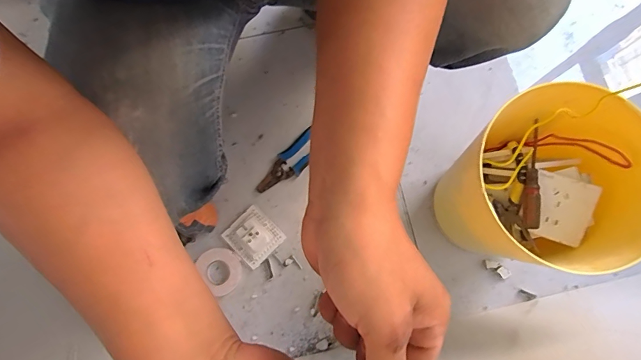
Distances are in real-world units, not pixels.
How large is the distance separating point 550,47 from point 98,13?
2.669ft

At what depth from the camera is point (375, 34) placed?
0.809 ft

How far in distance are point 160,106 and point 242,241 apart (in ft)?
1.220

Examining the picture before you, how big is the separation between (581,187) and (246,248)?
1.712 feet

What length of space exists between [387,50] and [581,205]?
443 mm

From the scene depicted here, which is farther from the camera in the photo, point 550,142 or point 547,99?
point 550,142

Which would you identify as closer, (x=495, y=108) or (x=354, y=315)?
(x=354, y=315)

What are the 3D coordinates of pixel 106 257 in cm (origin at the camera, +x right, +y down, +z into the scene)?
(-13.5, 4.9, 24.9)

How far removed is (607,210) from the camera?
1.737 ft

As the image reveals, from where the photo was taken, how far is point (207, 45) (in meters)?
0.438

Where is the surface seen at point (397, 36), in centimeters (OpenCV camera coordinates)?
(4.9, -9.1, 24.9)

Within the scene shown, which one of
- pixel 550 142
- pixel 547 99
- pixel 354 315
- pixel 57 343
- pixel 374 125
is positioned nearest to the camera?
pixel 354 315

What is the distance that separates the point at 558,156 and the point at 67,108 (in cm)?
62.7

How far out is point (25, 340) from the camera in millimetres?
689

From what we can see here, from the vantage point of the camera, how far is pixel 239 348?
0.255 meters

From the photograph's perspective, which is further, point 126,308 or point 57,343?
point 57,343

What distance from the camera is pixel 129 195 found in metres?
0.276

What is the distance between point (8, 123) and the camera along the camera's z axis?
25.3cm

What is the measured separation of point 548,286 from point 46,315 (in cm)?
90.3

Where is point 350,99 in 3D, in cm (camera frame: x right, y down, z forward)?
(1.8, -5.0, 24.3)

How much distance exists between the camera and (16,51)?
26.8 centimetres

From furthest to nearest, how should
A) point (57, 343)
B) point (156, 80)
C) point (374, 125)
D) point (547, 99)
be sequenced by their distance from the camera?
1. point (57, 343)
2. point (547, 99)
3. point (156, 80)
4. point (374, 125)

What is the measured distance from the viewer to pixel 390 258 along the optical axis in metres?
0.214
